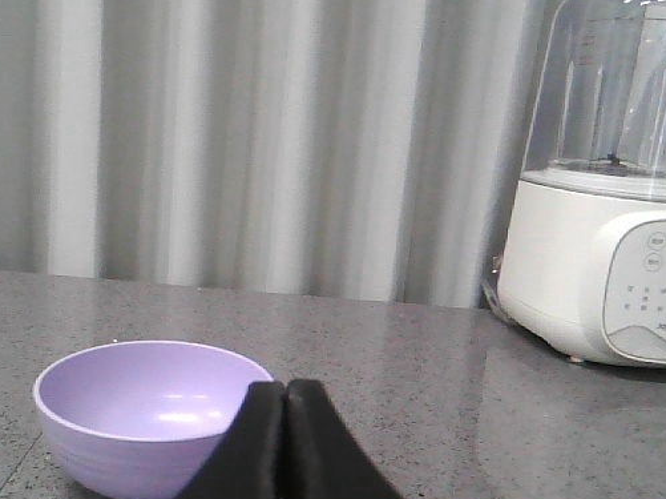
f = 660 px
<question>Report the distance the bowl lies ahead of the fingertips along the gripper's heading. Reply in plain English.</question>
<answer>Approx. 25.8 centimetres.</answer>
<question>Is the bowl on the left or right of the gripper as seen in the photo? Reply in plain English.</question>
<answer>Confirmed: left.</answer>
